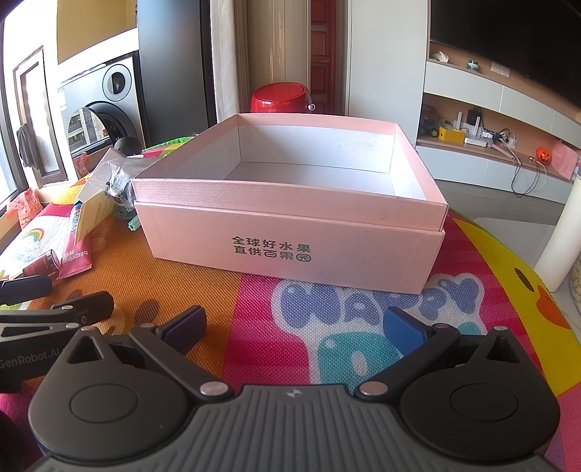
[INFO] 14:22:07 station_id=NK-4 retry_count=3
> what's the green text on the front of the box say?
The text isn't green, it's black Chinese characters reading 全球好水果 直供千万家园, though the second line is hard to read.
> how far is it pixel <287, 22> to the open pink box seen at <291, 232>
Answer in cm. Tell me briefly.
Straight line: 133.7 centimetres.
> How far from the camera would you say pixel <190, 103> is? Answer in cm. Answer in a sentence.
It's about 98.2 centimetres away.
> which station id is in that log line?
NK-4
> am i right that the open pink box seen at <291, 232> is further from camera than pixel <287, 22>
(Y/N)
N
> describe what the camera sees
A black gripper is in front of an open, empty pink box on a table with a colorful patterned tablecloth, with a room with a washing machine and shelves behind it.
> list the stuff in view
An open box, a patterned tablecloth, black gripper parts, some plastic packaging, a washing machine, a red rounded container and wall shelves with small items.
